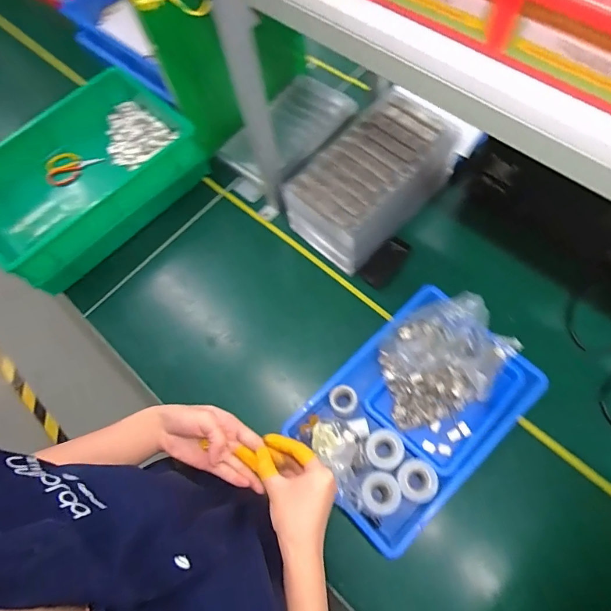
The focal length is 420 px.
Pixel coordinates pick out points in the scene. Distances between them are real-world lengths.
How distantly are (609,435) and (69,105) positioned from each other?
1.27 metres

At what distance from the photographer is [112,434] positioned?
481mm

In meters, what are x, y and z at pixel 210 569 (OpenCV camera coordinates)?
(-0.067, 0.185, 0.292)

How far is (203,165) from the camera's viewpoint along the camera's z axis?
0.93m

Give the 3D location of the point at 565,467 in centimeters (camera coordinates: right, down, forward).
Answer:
(41.7, 26.0, 66.9)

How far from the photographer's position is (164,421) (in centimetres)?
48.5

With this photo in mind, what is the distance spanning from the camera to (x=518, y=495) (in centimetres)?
69.0

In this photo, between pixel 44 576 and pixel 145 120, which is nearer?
pixel 44 576

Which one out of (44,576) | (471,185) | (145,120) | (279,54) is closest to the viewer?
(44,576)

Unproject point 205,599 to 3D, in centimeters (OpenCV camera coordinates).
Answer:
(-6.3, 18.4, 26.1)

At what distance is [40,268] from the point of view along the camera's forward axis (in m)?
0.78

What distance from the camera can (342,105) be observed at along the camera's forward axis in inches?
38.15

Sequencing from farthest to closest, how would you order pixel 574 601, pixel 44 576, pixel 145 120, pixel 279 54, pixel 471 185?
pixel 279 54 → pixel 145 120 → pixel 471 185 → pixel 574 601 → pixel 44 576

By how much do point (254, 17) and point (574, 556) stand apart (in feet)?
2.89

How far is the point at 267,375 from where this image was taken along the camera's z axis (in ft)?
2.67

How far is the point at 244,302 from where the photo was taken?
83.3 cm

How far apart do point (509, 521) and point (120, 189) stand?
0.90 meters

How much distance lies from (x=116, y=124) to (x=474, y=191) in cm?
79.6

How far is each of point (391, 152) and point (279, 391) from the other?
1.649 ft

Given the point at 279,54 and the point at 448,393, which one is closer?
the point at 448,393

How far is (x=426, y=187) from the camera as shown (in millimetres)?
813

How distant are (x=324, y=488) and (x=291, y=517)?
0.137 ft
